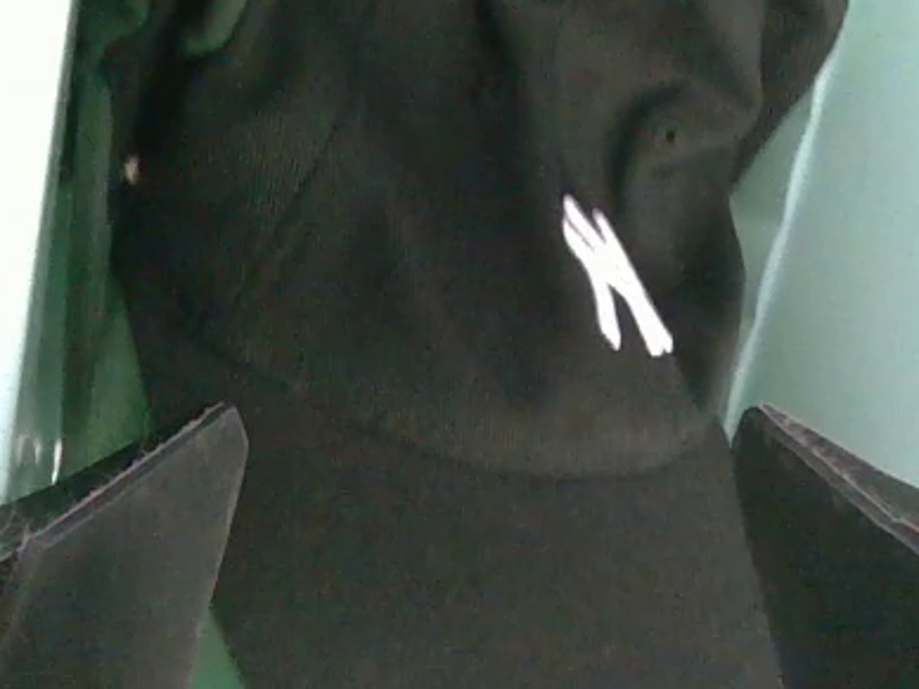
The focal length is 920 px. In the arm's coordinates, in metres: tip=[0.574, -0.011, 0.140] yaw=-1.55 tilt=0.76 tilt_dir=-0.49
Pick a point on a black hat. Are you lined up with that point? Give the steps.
Black hat: at (425, 226)
Going straight down, the gripper lands at: (456, 401)
Error right in the image ~ -0.001 m
Error up in the image ~ 0.029 m
Image right, in the arm's axes = (cos(yaw), sin(yaw)) = (cos(-1.55), sin(-1.55)) = (0.021, -1.000)
Image up, in the arm's axes = (-sin(yaw), cos(yaw)) = (1.000, 0.021)
Move = error right * image right + error up * image up = -0.001 * (0.021, -1.000) + 0.029 * (1.000, 0.021) = (0.029, 0.002) m
New position = tip + move = (0.574, -0.011) + (0.029, 0.002) = (0.603, -0.009) m
Distance to move = sqrt(0.029**2 + 0.002**2) = 0.029 m
Lined up (within 0.02 m)? 0.029 >= 0.02, so no
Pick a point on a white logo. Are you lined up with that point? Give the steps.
White logo: at (588, 237)
Going straight down, the gripper lands at: (456, 401)
Error right in the image ~ 0.033 m
Error up in the image ~ 0.024 m
Image right, in the arm's axes = (cos(yaw), sin(yaw)) = (cos(-1.55), sin(-1.55)) = (0.021, -1.000)
Image up, in the arm's axes = (-sin(yaw), cos(yaw)) = (1.000, 0.021)
Move = error right * image right + error up * image up = 0.033 * (0.021, -1.000) + 0.024 * (1.000, 0.021) = (0.025, -0.032) m
New position = tip + move = (0.574, -0.011) + (0.025, -0.032) = (0.599, -0.043) m
Distance to move = sqrt(0.025**2 + (-0.032)**2) = 0.041 m
Lined up (within 0.02 m)? 0.041 >= 0.02, so no
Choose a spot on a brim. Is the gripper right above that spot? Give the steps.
Brim: at (505, 668)
Going straight down, the gripper lands at: (456, 401)
Error right in the image ~ 0.004 m
Error up in the image ~ -0.047 m
Image right, in the arm's axes = (cos(yaw), sin(yaw)) = (cos(-1.55), sin(-1.55)) = (0.021, -1.000)
Image up, in the arm's axes = (-sin(yaw), cos(yaw)) = (1.000, 0.021)
Move = error right * image right + error up * image up = 0.004 * (0.021, -1.000) + (-0.047) * (1.000, 0.021) = (-0.047, -0.005) m
New position = tip + move = (0.574, -0.011) + (-0.047, -0.005) = (0.527, -0.016) m
Distance to move = sqrt((-0.047)**2 + (-0.005)**2) = 0.047 m
Lined up (within 0.02 m)? 0.047 >= 0.02, so no
